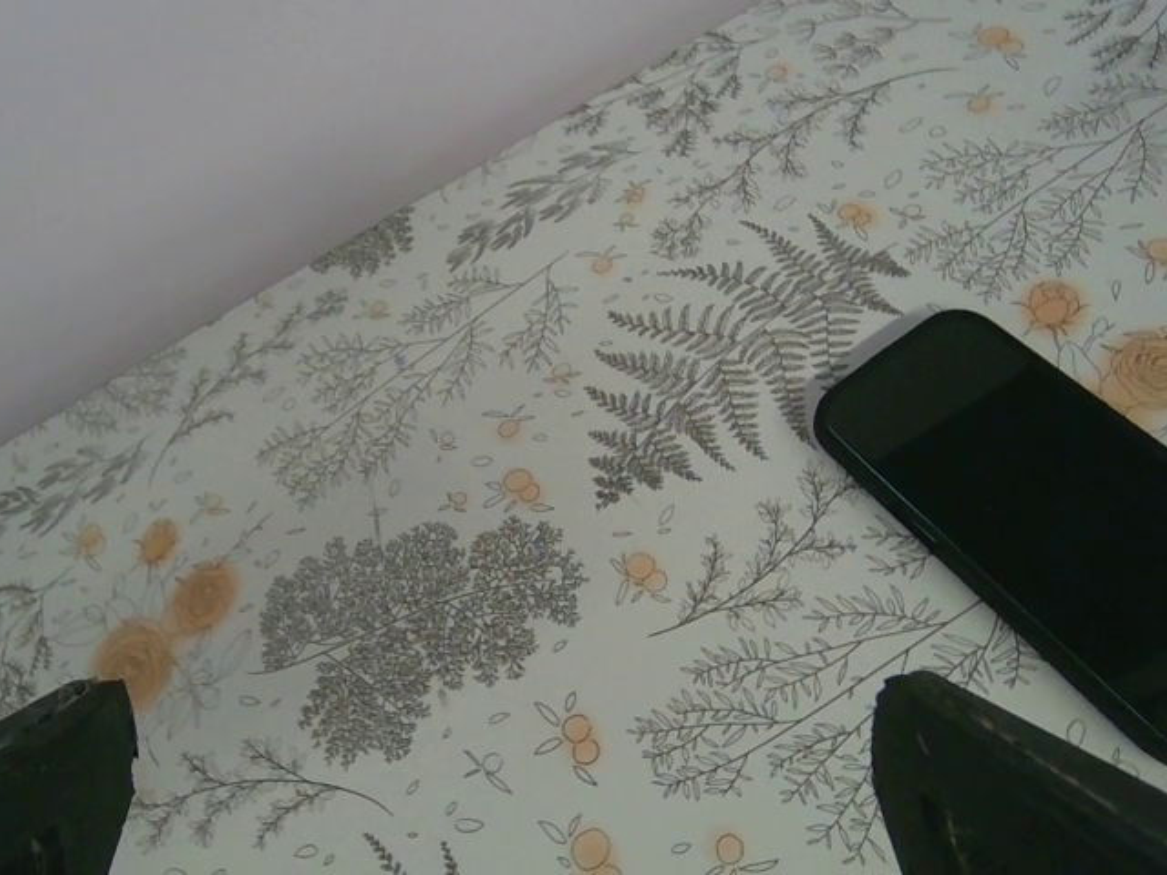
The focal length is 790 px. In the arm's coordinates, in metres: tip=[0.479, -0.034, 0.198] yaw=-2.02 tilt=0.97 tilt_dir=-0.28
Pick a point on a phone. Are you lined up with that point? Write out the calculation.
Phone: at (1074, 520)
Spot straight below the gripper: (647, 818)
Error right in the image ≈ 0.144 m
Error up in the image ≈ 0.081 m
Image right, in the arm's axes = (cos(yaw), sin(yaw)) = (cos(-2.02), sin(-2.02)) = (-0.434, -0.901)
Image up, in the arm's axes = (-sin(yaw), cos(yaw)) = (0.901, -0.434)
Move = error right × image right + error up × image up = 0.144 × (-0.434, -0.901) + 0.081 × (0.901, -0.434) = (0.010, -0.165) m
New position = tip + move = (0.479, -0.034) + (0.010, -0.165) = (0.489, -0.199) m
Distance to move = √(0.010² + (-0.165)²) = 0.165 m
Lined up (within 0.02 m)? 0.165 ≥ 0.02, so no
